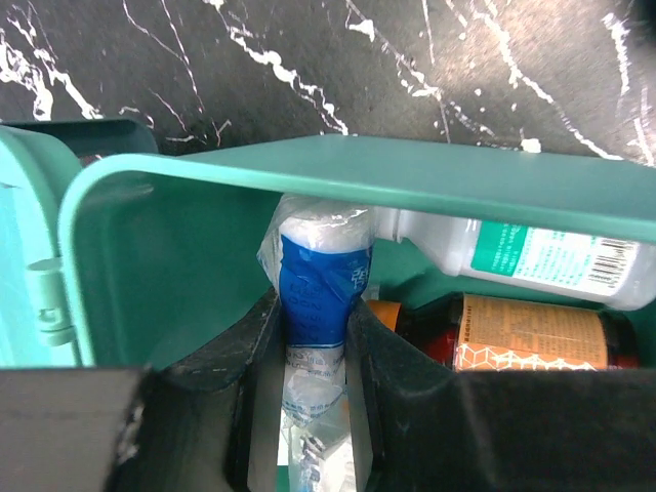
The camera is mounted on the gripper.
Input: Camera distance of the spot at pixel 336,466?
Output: Roughly 6.3 in
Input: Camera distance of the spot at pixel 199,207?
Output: Roughly 4.7 in
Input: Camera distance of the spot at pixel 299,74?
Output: Roughly 7.1 in
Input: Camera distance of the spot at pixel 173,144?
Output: Roughly 8.4 in
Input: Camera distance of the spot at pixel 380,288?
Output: Roughly 7.6 in
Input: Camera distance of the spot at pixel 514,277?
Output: Roughly 5.3 in
